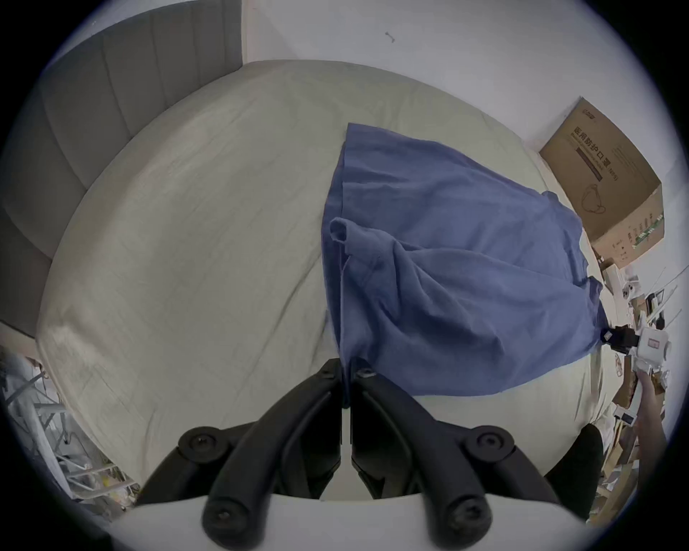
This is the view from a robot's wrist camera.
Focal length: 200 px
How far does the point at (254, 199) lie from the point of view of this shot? Roughly 17.8 cm.
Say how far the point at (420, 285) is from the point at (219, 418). Around 18.9 cm, point to point.
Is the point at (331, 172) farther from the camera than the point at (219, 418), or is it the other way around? The point at (331, 172), by depth.
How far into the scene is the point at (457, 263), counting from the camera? Close to 18.2 cm.
